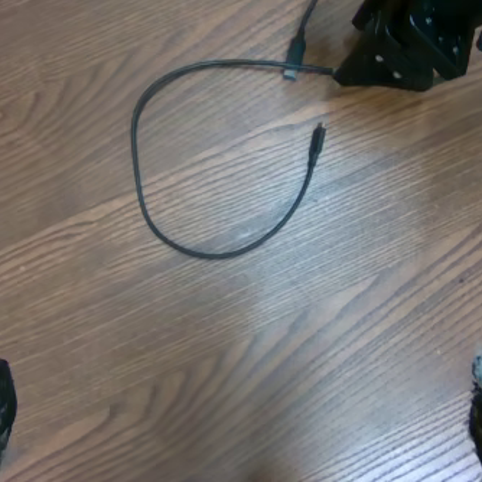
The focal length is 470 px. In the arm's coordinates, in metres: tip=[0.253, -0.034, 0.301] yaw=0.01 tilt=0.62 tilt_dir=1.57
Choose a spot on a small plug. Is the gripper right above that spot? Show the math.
Small plug: at (298, 44)
Spot straight below the gripper: (244, 322)
Error right in the picture ≈ 0.048 m
Error up in the picture ≈ 0.255 m
Picture right, in the arm's axes = (cos(yaw), sin(yaw)) = (cos(0.01), sin(0.01)) = (1.000, 0.010)
Picture up, in the arm's axes = (-sin(yaw), cos(yaw)) = (-0.010, 1.000)
Move = error right · picture right + error up · picture up = 0.048 · (1.000, 0.010) + 0.255 · (-0.010, 1.000) = (0.045, 0.255) m
New position = tip + move = (0.253, -0.034) + (0.045, 0.255) = (0.298, 0.221) m
Length of the move = √(0.045² + 0.255²) = 0.259 m
Lined up (within 0.02 m)? 0.259 ≥ 0.02, so no
